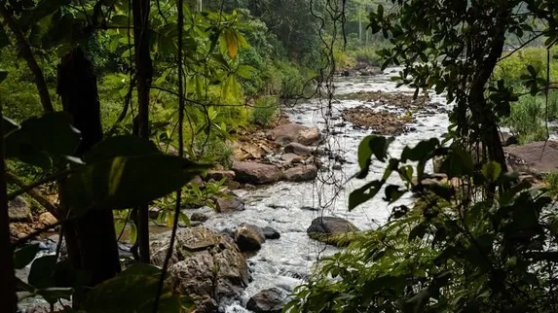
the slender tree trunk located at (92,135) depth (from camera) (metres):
4.38
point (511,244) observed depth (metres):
4.91
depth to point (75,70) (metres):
4.42
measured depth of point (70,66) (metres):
4.44
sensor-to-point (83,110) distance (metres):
4.39
